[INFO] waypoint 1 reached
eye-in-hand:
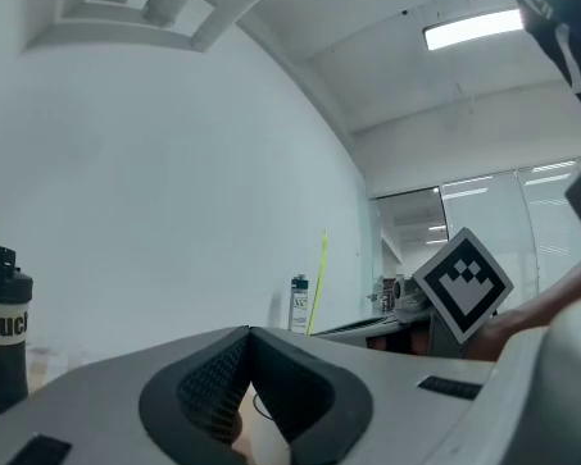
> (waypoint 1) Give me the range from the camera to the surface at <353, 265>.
~1.73 m
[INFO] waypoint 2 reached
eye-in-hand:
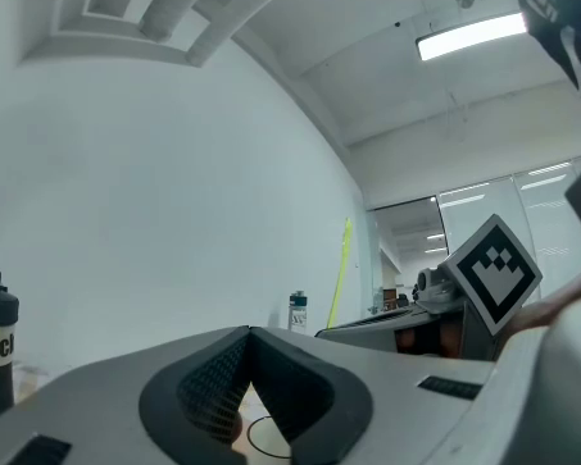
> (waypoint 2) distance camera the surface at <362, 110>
~2.46 m
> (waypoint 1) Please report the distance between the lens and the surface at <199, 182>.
~0.55 m
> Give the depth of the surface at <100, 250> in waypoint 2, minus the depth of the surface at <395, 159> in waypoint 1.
-2.38 m
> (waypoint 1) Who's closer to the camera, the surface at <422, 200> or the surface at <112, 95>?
the surface at <112, 95>
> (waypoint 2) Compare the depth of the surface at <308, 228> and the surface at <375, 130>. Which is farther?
the surface at <375, 130>
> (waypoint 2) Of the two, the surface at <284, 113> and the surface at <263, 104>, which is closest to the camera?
the surface at <263, 104>
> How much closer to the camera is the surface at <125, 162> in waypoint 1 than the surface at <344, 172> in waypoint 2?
1.72 m
